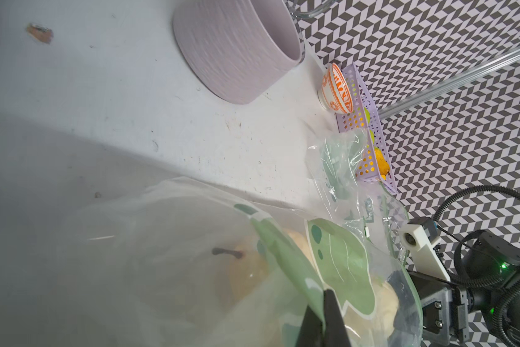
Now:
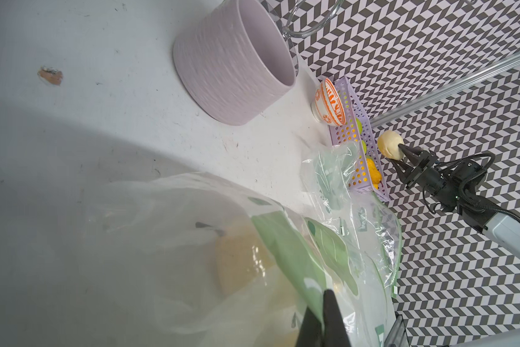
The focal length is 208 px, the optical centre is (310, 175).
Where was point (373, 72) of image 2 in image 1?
[382, 59]
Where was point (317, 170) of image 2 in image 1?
[323, 157]
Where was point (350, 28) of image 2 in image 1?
[359, 12]
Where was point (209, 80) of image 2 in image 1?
[209, 51]
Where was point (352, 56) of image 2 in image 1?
[360, 42]
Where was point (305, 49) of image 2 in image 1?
[312, 34]
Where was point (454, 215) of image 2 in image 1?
[465, 209]
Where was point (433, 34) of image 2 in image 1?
[447, 18]
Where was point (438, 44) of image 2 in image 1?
[452, 30]
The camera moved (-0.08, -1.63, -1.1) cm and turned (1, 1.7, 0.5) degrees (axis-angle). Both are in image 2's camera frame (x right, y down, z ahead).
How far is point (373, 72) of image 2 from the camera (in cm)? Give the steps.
Match in image 1: (382, 59)
Lens distortion: small, but non-square pixels can throw off triangulation
Depth ≈ 68.8 cm
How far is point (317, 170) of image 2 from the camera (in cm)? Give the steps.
Match in image 1: (323, 157)
Lens distortion: small
Corrected for the turn = (323, 157) rotated by (-1, -1.7, -0.5) degrees = (317, 161)
Parallax in y = 161 − 170 = -9 px, too small to triangulate
Depth ≈ 42.4 cm
